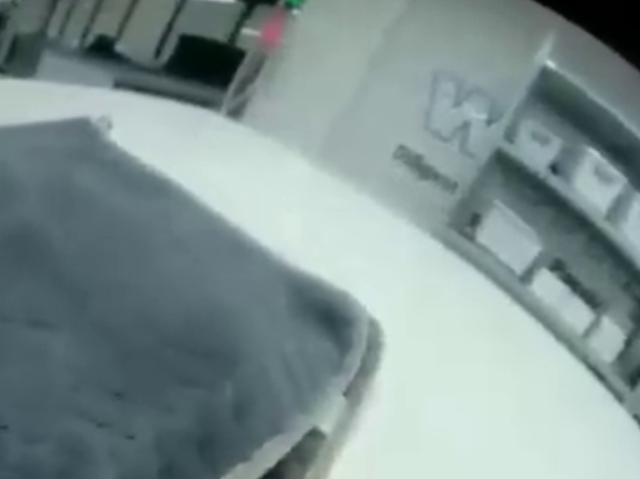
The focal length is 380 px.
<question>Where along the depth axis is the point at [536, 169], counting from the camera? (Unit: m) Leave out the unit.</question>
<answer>1.665</answer>
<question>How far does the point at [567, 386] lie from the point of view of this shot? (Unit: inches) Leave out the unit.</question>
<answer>17.9</answer>
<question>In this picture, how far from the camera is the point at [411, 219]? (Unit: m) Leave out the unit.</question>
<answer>2.551</answer>
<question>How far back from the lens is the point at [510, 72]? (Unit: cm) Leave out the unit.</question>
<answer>219.6</answer>
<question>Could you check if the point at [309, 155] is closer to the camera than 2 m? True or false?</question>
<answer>False</answer>
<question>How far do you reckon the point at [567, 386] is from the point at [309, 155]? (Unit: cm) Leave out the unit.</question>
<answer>240.3</answer>
